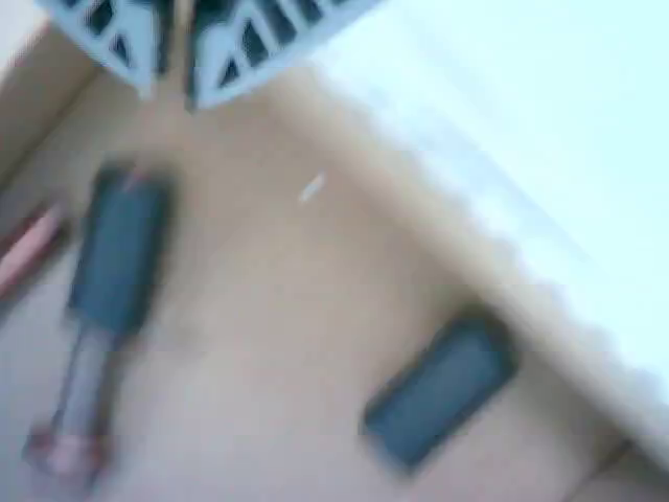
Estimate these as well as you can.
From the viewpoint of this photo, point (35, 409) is 7.9 inches away.
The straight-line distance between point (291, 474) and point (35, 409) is 4.5 inches.
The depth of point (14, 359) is 8.1 inches.
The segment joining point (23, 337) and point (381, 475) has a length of 6.9 inches.
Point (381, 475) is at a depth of 8.9 inches.
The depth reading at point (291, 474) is 8.5 inches.
